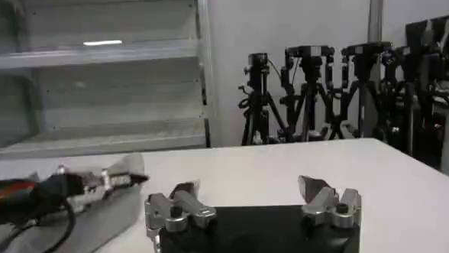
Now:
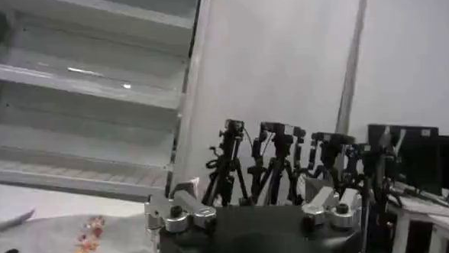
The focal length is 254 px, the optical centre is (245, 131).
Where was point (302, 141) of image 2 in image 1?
[331, 59]
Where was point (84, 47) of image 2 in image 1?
[91, 16]
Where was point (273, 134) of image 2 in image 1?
[300, 59]
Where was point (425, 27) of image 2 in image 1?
out of view
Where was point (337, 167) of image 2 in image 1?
[374, 79]
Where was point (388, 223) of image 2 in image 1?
[435, 125]
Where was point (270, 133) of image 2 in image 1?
[296, 58]
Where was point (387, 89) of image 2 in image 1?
out of view
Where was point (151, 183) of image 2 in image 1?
[191, 132]
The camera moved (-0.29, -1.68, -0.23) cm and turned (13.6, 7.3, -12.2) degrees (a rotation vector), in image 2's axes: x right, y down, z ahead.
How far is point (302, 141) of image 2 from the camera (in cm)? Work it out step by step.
In image 1: (331, 59)
Lens distortion: small
Corrected for the turn = (331, 59) rotated by (-13.6, -7.3, 12.2) degrees = (300, 137)
Disparity in y = 137 - 141 = -4 px, too small to triangulate
Estimated depth ≈ 138.5 cm
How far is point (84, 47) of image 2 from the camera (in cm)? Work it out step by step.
In image 1: (91, 16)
Lens distortion: small
Corrected for the turn = (91, 16) rotated by (-13.6, -7.3, 12.2) degrees = (82, 44)
Disparity in y = 44 - 47 = -3 px, too small to triangulate
Estimated depth ≈ 133.3 cm
